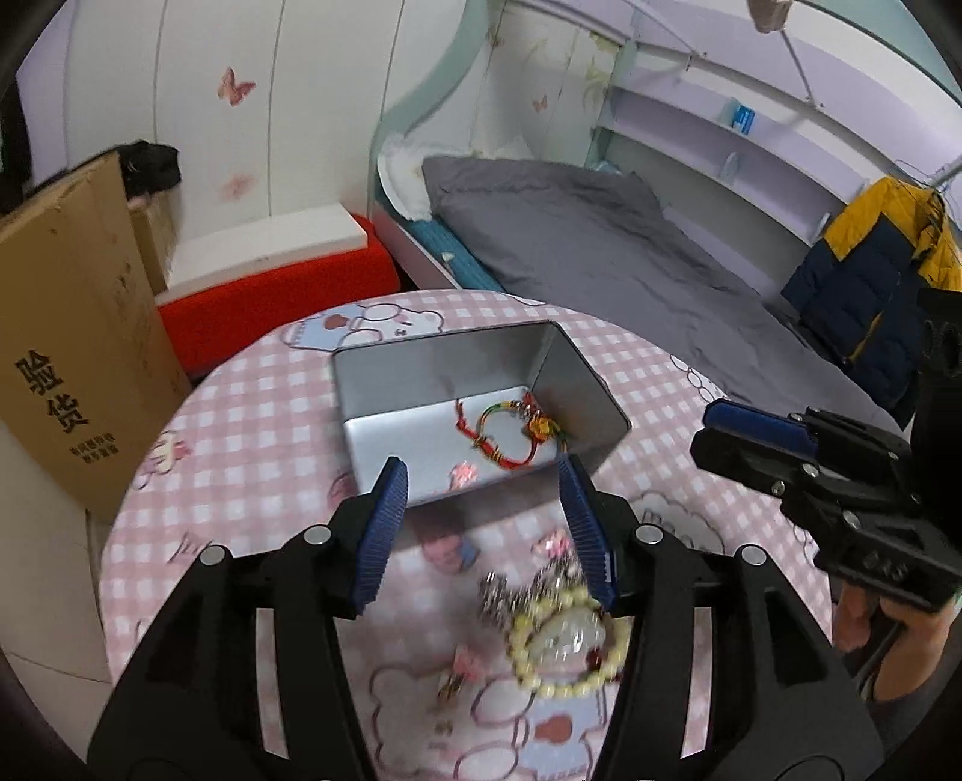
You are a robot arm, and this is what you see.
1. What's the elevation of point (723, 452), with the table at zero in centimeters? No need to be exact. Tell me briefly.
It's 12 cm up.
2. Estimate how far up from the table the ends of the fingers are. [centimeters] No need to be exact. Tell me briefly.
The tips are 9 cm up.
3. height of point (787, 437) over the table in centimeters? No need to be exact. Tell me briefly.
It's 12 cm up.
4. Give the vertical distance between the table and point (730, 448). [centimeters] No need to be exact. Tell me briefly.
It's 12 cm up.
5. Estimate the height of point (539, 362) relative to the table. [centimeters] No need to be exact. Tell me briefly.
It's 3 cm up.
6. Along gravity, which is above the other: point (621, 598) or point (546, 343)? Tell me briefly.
It's point (621, 598).
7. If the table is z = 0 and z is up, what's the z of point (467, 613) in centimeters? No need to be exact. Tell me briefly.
Its height is 0 cm.
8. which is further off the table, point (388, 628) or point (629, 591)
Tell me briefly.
It's point (629, 591).
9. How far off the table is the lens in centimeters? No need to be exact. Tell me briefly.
It's 20 cm up.
